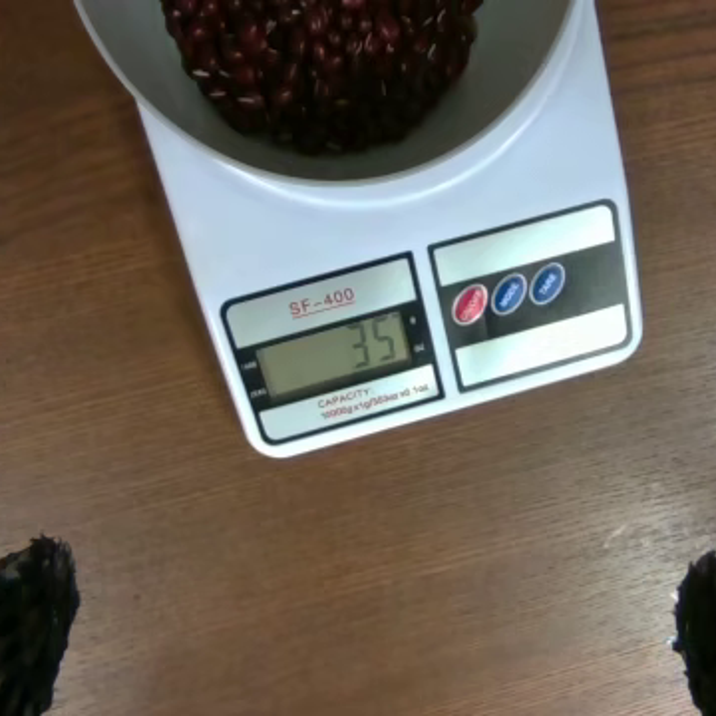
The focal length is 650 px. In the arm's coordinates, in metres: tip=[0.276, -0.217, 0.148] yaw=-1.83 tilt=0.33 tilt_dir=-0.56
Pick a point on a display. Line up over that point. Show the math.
Display: pixel (362, 347)
Where the gripper would land: (347, 397)
Error right in the picture ≈ 0.005 m
Error up in the picture ≈ 0.019 m
Picture right, in the arm's axes = (cos(yaw), sin(yaw)) = (cos(-1.83), sin(-1.83)) = (-0.256, -0.967)
Picture up, in the arm's axes = (-sin(yaw), cos(yaw)) = (0.967, -0.256)
Move = error right × picture right + error up × picture up = 0.005 × (-0.256, -0.967) + 0.019 × (0.967, -0.256) = (0.017, -0.010) m
Target = tip + move = (0.276, -0.217) + (0.017, -0.010) = (0.293, -0.227) m
Length of the move = √(0.017² + (-0.010)²) = 0.01972 m
Lined up before moving (within 0.02 m)? 0.01972 < 0.02, so yes
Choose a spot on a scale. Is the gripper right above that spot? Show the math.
Scale: pixel (416, 287)
Where the gripper would land: (347, 397)
Error right in the picture ≈ 0.024 m
Error up in the picture ≈ 0.039 m
Picture right, in the arm's axes = (cos(yaw), sin(yaw)) = (cos(-1.83), sin(-1.83)) = (-0.256, -0.967)
Picture up, in the arm's axes = (-sin(yaw), cos(yaw)) = (0.967, -0.256)
Move = error right × picture right + error up × picture up = 0.024 × (-0.256, -0.967) + 0.039 × (0.967, -0.256) = (0.032, -0.033) m
Target = tip + move = (0.276, -0.217) + (0.032, -0.033) = (0.308, -0.250) m
Length of the move = √(0.032² + (-0.033)²) = 0.046 m
Lined up (within 0.02 m)? 0.046 ≥ 0.02, so no
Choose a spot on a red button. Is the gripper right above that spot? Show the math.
Red button: pixel (474, 297)
Where the gripper would land: (347, 397)
Error right in the picture ≈ 0.045 m
Error up in the picture ≈ 0.037 m
Picture right, in the arm's axes = (cos(yaw), sin(yaw)) = (cos(-1.83), sin(-1.83)) = (-0.256, -0.967)
Picture up, in the arm's axes = (-sin(yaw), cos(yaw)) = (0.967, -0.256)
Move = error right × picture right + error up × picture up = 0.045 × (-0.256, -0.967) + 0.037 × (0.967, -0.256) = (0.024, -0.053) m
Target = tip + move = (0.276, -0.217) + (0.024, -0.053) = (0.300, -0.270) m
Length of the move = √(0.024² + (-0.053)²) = 0.058 m
Lined up (within 0.02 m)? 0.058 ≥ 0.02, so no
